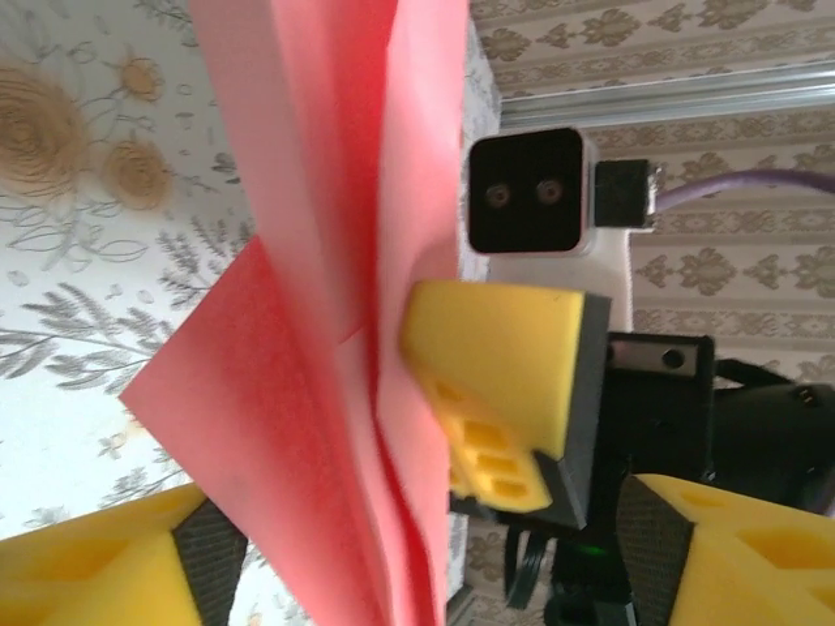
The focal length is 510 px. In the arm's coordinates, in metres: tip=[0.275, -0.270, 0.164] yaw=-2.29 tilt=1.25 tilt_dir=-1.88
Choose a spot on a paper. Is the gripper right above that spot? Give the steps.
Paper: at (277, 429)
Where the gripper would land: (420, 498)
Offset right in the image ≈ -0.015 m
Offset up in the image ≈ 0.015 m
Image right, in the arm's axes = (cos(yaw), sin(yaw)) = (cos(-2.29), sin(-2.29)) = (-0.659, -0.752)
Image up, in the arm's axes = (-sin(yaw), cos(yaw)) = (0.752, -0.659)
Move = offset right × image right + offset up × image up = -0.015 × (-0.659, -0.752) + 0.015 × (0.752, -0.659) = (0.021, 0.001) m
Target = tip + move = (0.275, -0.270) + (0.021, 0.001) = (0.296, -0.269) m
Distance to move = √(0.021² + 0.001²) = 0.021 m
Lined up (within 0.02 m)? 0.021 ≥ 0.02, so no
